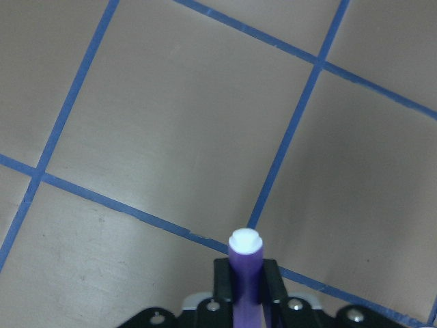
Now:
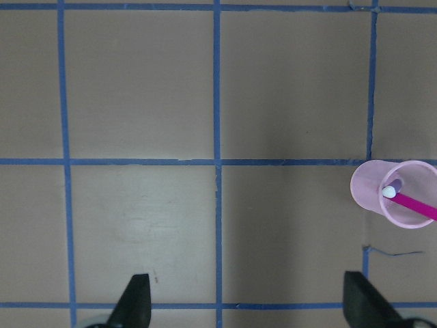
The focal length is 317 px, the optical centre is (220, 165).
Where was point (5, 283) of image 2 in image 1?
out of view
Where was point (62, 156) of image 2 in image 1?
[35, 165]
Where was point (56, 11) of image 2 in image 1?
out of view
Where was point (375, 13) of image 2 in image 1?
out of view
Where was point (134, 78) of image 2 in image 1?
[177, 104]
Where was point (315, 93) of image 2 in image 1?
[394, 215]
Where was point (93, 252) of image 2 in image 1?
[15, 314]
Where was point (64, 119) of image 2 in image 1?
[61, 117]
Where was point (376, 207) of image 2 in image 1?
out of view
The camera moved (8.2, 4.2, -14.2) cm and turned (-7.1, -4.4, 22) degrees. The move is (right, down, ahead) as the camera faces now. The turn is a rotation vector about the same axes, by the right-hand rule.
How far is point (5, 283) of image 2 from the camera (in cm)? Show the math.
In image 1: out of view, so can't triangulate
Estimated depth ≈ 51.9 cm
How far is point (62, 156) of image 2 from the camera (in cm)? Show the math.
In image 1: (35, 165)
Lens distortion: small
Without the rotation = (35, 165) rotated by (7.1, 4.4, -22) degrees = (72, 189)
Shift in y = 189 - 156 = 33 px
Pixels from centre = 189 - 165 = 24 px
Depth = (focal length × move down - pixels from centre × move ahead) / shift = (317 × 4.2 - 24 × (-14.2)) / 33 = (1331.4 - (-340.8)) / 33 = 1672.2 / 33 = 50.7 cm
